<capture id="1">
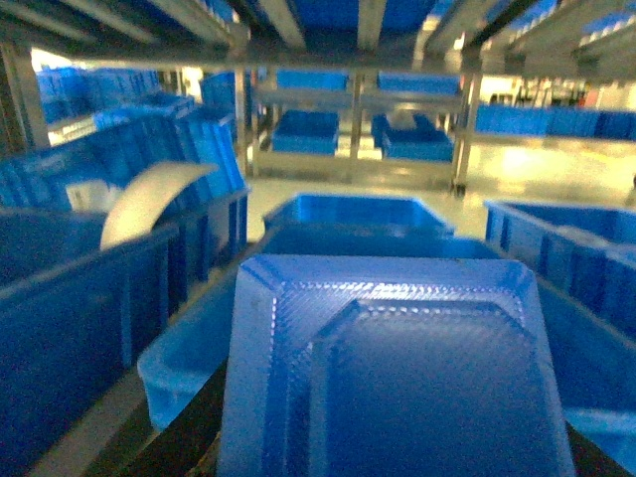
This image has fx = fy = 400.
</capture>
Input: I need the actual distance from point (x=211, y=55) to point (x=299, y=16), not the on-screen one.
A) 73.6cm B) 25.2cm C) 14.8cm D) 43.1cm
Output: B) 25.2cm
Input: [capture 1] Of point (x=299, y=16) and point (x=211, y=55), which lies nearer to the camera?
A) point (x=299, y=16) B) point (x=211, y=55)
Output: A) point (x=299, y=16)
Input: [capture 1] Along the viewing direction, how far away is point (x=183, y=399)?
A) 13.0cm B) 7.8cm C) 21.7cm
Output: C) 21.7cm
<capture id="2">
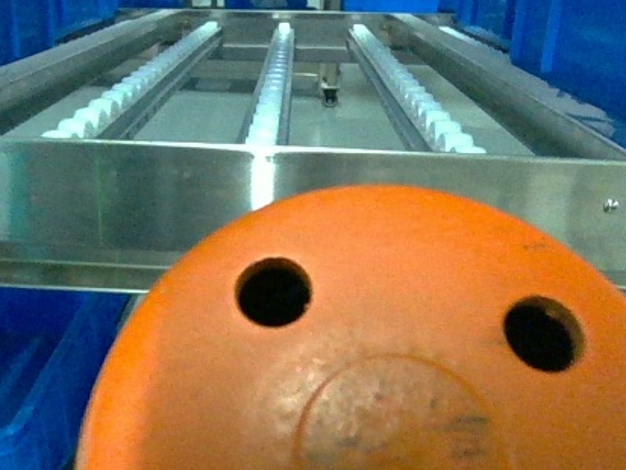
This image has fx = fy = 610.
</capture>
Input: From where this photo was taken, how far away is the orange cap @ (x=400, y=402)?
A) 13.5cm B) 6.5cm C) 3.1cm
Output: B) 6.5cm
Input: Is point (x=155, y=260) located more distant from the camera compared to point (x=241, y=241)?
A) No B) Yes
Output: B) Yes
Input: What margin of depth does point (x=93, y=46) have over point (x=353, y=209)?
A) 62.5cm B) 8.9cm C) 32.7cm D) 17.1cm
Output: A) 62.5cm
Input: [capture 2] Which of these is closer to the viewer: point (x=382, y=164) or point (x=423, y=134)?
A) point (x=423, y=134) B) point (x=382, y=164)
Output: B) point (x=382, y=164)
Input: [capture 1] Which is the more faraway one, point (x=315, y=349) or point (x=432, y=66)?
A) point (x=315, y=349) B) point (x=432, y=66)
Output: B) point (x=432, y=66)
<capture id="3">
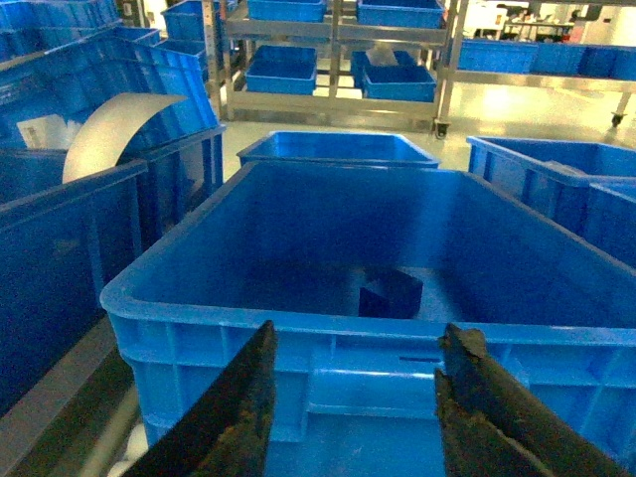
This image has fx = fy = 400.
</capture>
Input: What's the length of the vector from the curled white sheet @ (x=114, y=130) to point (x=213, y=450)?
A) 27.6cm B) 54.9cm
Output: B) 54.9cm
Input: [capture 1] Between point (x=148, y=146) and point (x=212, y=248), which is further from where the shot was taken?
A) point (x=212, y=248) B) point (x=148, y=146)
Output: A) point (x=212, y=248)
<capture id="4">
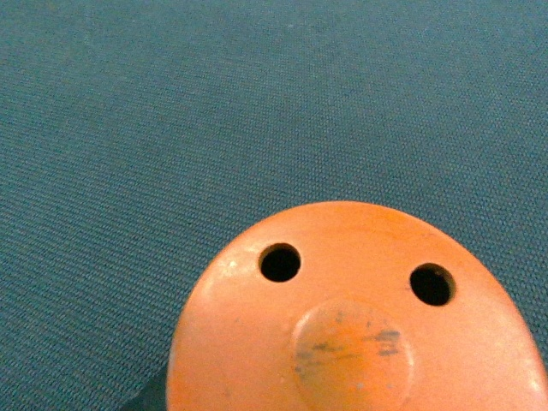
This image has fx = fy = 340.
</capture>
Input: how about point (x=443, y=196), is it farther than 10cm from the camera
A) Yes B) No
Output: A) Yes
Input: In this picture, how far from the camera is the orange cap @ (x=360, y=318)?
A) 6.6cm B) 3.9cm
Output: A) 6.6cm
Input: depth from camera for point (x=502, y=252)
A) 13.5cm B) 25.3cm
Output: A) 13.5cm
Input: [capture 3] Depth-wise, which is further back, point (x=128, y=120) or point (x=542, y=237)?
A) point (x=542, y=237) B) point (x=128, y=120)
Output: B) point (x=128, y=120)
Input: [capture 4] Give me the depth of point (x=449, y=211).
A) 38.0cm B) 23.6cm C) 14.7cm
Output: C) 14.7cm
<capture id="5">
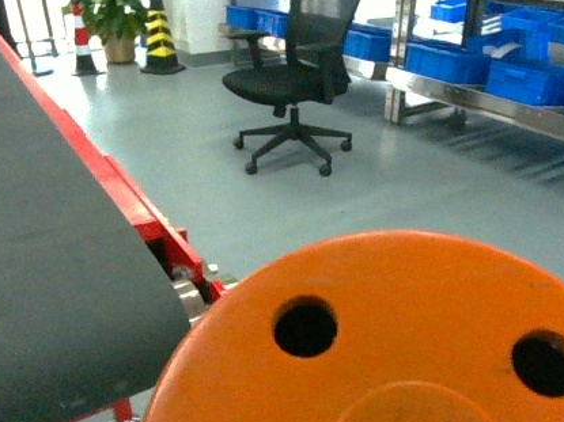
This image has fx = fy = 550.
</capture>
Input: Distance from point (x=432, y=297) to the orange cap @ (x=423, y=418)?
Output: 1.9cm
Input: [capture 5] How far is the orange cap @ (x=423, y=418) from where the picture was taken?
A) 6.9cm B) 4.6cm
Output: A) 6.9cm
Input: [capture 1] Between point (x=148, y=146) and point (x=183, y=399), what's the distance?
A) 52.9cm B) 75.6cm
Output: A) 52.9cm
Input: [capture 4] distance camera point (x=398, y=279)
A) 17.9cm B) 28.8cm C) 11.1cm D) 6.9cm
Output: D) 6.9cm
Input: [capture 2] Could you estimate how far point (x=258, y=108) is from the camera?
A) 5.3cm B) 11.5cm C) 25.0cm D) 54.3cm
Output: D) 54.3cm
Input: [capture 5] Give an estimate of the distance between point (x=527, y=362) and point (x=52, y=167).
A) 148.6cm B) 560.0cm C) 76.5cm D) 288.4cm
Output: C) 76.5cm
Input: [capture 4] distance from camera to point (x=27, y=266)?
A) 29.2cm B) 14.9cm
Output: B) 14.9cm
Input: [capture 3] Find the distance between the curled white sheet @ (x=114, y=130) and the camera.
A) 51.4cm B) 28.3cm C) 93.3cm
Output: A) 51.4cm
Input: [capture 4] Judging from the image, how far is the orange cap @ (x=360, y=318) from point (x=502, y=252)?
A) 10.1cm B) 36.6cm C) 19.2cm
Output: A) 10.1cm
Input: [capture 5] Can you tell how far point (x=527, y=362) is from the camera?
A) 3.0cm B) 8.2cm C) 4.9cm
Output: B) 8.2cm
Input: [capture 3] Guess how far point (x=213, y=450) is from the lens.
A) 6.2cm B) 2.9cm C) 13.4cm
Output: A) 6.2cm
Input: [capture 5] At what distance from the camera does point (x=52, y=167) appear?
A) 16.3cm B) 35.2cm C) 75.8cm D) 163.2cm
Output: C) 75.8cm
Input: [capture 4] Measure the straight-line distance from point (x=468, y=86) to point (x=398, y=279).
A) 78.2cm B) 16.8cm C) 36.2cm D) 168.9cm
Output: B) 16.8cm
